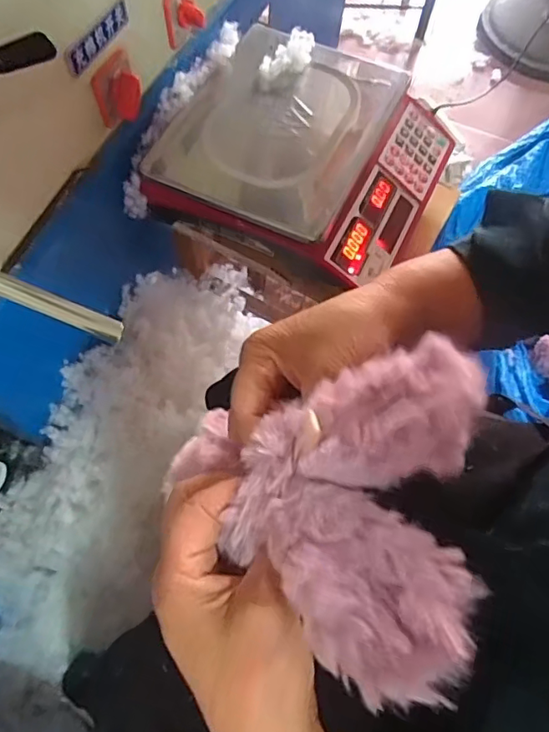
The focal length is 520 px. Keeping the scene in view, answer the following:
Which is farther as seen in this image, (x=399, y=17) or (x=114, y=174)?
(x=399, y=17)

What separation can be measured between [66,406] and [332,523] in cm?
53.0

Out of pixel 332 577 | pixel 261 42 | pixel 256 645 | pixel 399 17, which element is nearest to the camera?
pixel 332 577

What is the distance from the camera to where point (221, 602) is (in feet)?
0.785

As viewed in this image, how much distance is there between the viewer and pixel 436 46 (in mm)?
1507

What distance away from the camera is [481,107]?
143.3 centimetres

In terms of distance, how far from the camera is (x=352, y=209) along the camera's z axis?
0.609 metres

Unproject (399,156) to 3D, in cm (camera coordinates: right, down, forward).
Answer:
(15.9, -26.7, 65.8)

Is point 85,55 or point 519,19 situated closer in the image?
point 85,55

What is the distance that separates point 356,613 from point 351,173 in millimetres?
560

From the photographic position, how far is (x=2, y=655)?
0.705 meters

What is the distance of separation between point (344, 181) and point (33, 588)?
2.019ft

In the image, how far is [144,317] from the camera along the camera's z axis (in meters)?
0.730

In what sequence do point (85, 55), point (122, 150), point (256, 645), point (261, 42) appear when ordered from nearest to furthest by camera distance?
point (256, 645), point (85, 55), point (122, 150), point (261, 42)

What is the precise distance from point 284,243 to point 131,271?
15.46 inches

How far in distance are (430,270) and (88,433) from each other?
497mm

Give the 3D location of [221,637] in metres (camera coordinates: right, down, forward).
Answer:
(-0.023, 0.117, 0.228)

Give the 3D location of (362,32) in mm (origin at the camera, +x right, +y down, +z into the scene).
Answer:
(257, -980, 1515)

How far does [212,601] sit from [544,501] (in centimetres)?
15.7

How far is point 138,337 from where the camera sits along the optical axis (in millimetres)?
714

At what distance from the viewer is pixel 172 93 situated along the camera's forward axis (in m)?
0.621

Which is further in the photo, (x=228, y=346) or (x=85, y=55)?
(x=228, y=346)

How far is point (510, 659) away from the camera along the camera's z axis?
0.233 m
